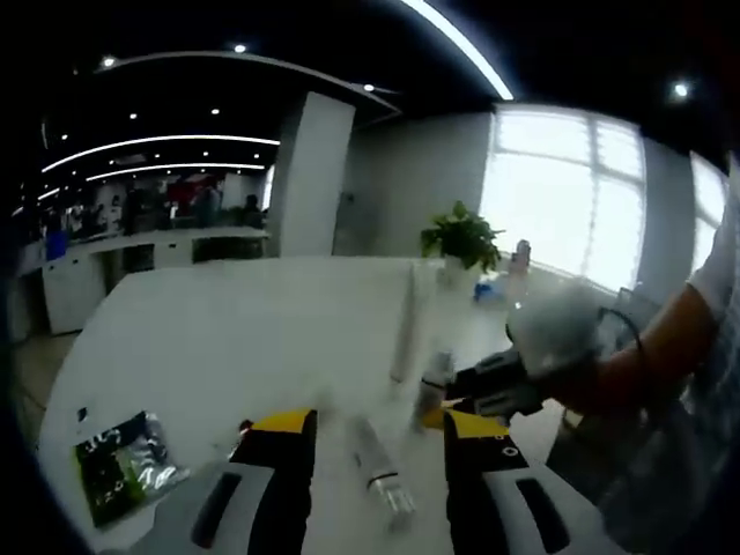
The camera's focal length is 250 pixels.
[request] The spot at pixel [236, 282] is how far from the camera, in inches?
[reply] 26.4
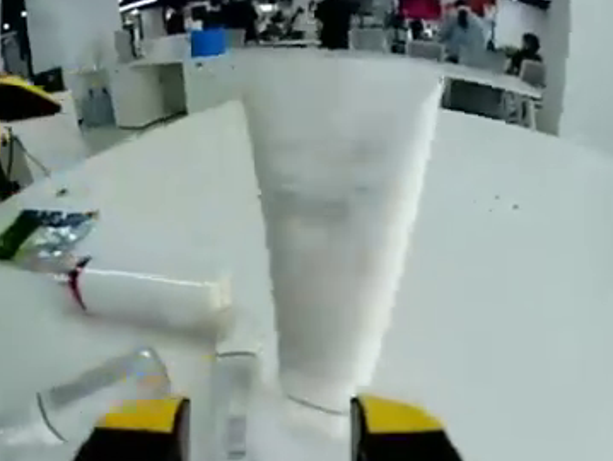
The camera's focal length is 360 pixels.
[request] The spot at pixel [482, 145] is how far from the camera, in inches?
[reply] 25.5
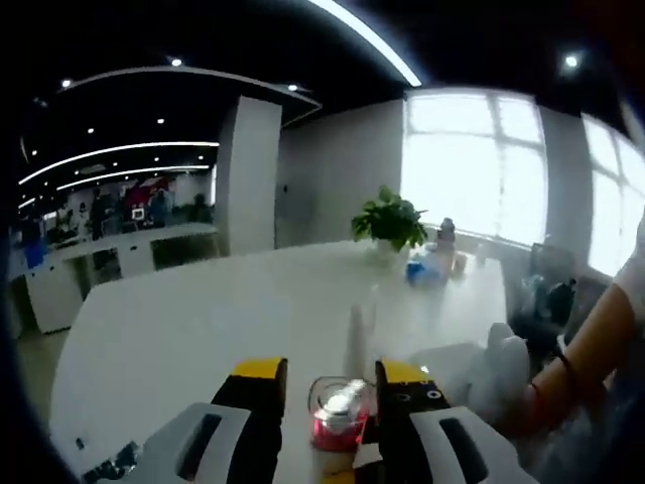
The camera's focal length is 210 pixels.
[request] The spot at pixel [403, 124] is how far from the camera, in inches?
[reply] 78.6
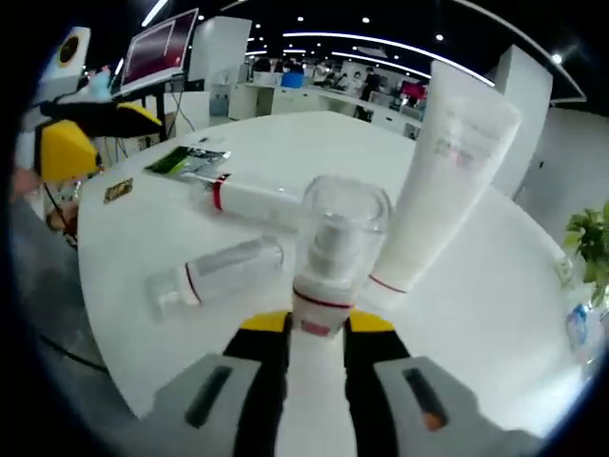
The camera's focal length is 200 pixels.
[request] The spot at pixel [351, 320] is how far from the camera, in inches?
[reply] 3.7
